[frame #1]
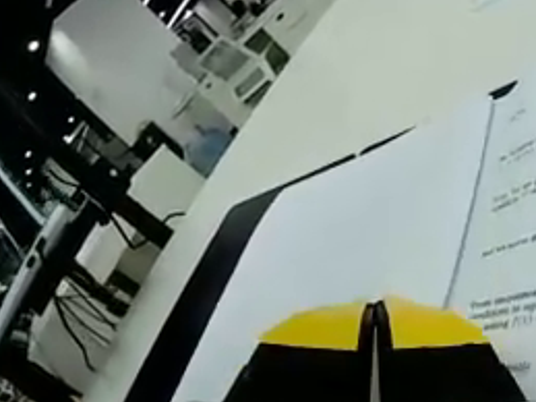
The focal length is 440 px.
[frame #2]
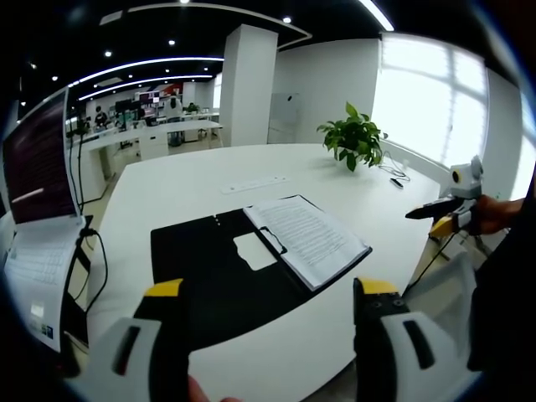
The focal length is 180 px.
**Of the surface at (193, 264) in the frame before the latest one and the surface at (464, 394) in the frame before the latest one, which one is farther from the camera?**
surface at (193, 264) in the frame before the latest one

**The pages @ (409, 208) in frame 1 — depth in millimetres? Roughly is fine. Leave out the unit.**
181

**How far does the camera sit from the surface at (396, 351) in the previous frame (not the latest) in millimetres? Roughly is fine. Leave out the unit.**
87

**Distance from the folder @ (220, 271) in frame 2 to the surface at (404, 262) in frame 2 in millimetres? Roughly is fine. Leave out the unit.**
467

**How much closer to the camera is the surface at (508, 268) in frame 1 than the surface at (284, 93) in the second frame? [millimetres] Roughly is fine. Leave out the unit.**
3006

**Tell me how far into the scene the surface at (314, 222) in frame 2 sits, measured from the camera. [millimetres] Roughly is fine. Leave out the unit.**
472

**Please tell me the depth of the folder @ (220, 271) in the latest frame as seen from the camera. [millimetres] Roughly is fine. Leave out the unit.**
318

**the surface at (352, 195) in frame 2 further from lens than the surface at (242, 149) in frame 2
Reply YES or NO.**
NO.

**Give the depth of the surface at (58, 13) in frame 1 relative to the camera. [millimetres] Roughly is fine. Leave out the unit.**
4243

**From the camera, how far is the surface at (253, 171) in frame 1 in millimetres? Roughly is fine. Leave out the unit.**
458

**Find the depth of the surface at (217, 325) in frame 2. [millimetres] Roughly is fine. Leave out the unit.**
220

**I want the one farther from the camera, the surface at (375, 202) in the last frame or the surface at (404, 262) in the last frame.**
surface at (375, 202) in the last frame

